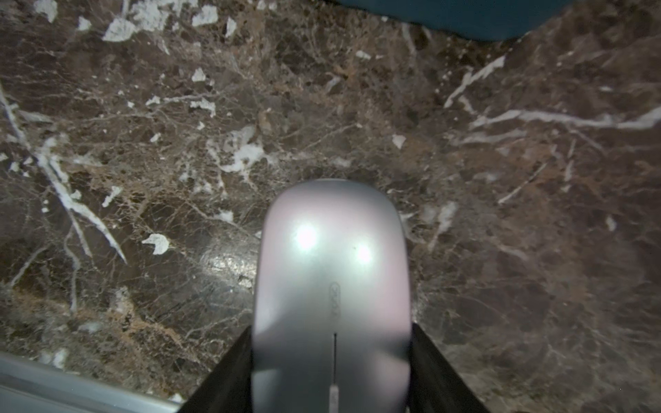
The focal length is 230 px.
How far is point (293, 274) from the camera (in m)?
0.08
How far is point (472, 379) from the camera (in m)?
0.13
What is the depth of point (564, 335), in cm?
13.0
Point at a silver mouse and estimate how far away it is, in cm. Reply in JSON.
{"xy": [331, 327], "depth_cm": 8.0}
